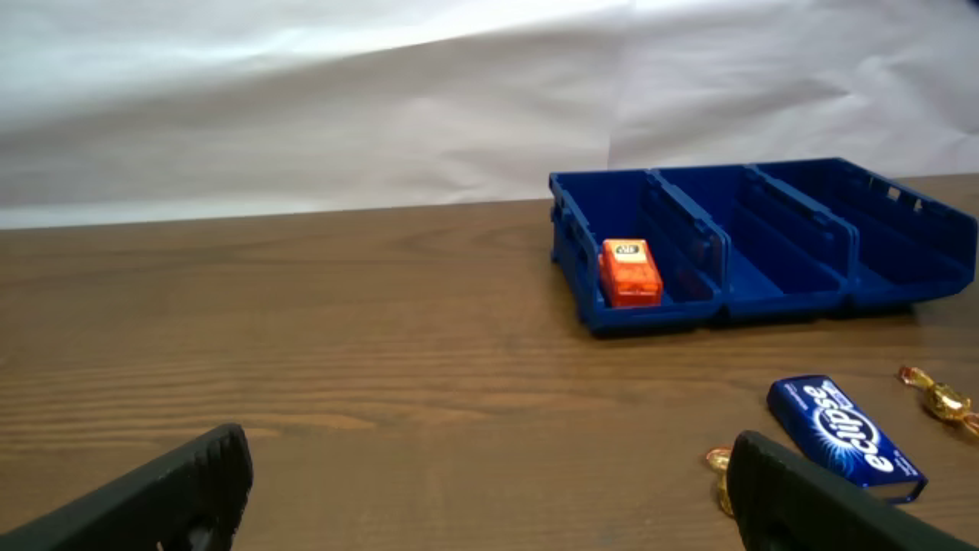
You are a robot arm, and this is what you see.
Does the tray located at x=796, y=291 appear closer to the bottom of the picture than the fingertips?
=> No
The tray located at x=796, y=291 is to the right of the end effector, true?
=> Yes
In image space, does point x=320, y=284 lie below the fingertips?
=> No
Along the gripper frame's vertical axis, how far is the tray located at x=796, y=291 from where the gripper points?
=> Down 12.2 centimetres
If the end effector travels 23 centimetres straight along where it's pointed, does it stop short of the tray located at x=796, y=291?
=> Yes
